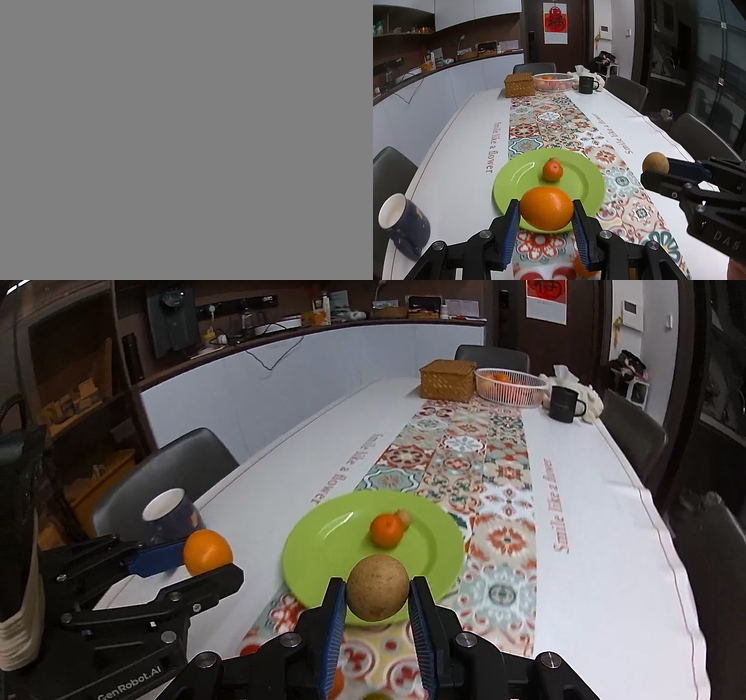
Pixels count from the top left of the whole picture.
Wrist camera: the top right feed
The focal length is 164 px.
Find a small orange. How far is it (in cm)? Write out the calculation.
Pixel: (552, 170)
Opposite edges: (552, 158), (552, 182)
Span in pixels = 182 − 158 = 24 px
True span ≈ 4.8 cm
Depth = focal length × true span ÷ span in pixels = 164 × 4.8 ÷ 24 = 32.8 cm
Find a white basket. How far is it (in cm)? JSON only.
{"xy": [557, 82], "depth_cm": 82.0}
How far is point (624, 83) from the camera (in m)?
0.784
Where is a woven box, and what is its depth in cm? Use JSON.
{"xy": [519, 85], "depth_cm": 77.9}
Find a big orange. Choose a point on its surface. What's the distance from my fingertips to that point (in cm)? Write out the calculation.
Where the fingertips would meet: at (544, 204), depth ≈ 13.1 cm
Big orange: at (546, 207), depth ≈ 9.9 cm
Forward = object depth − fingertip depth = 9.9 − 13.1 = -3.2 cm
Right of the fingertips ≈ 0.1 cm
Down from the fingertips ≈ -0.6 cm
Total distance = √(forward² + right² + down²) = √((-3.2)² + 0.1² + (-0.6)²) = 3.3 cm
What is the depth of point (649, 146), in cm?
43.9
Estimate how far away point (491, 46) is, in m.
1.539
